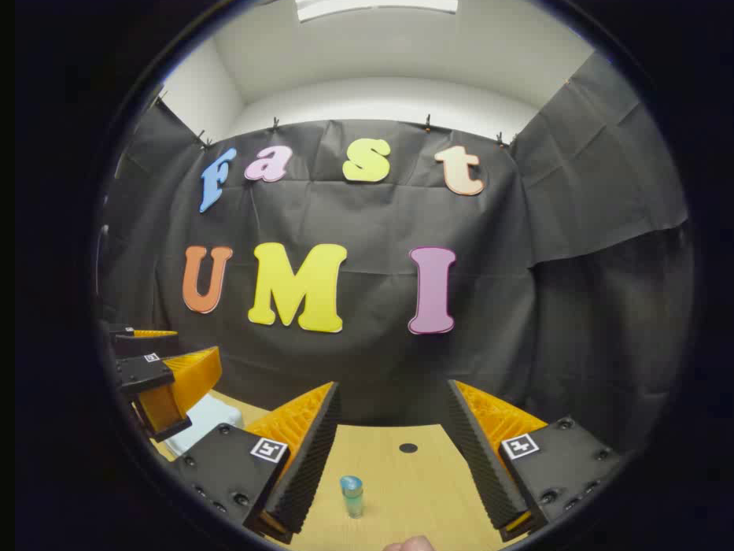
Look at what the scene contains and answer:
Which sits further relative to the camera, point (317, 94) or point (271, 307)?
point (317, 94)

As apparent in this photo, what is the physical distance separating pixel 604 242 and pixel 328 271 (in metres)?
0.913

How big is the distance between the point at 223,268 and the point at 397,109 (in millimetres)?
1245

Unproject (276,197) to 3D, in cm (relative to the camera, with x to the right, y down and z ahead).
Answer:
(-35.9, -34.3, 88.6)

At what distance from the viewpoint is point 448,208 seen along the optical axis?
0.836 m

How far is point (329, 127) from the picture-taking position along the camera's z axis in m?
0.949

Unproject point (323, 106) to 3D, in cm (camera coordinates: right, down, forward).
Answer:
(-28.4, -109.4, 110.5)

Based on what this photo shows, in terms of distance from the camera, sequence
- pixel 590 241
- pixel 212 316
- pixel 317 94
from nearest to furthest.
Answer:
pixel 590 241, pixel 212 316, pixel 317 94

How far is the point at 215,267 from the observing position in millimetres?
839

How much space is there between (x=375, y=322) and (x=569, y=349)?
67.7 centimetres

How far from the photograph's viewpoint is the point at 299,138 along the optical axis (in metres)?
0.958

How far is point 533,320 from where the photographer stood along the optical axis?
759mm

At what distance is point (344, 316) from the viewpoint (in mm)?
747

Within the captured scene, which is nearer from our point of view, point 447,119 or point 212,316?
point 212,316

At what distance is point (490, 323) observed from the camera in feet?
2.497

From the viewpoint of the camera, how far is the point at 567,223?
2.170 feet

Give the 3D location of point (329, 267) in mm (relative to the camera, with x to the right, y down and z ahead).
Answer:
(-120, -30, 786)

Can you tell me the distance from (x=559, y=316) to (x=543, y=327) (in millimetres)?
88

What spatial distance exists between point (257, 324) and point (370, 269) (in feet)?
1.432

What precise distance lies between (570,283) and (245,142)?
1593 mm

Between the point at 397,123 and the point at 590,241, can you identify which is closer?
the point at 590,241

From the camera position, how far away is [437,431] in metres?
0.639

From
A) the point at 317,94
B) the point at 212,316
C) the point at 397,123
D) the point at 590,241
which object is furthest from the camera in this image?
the point at 317,94
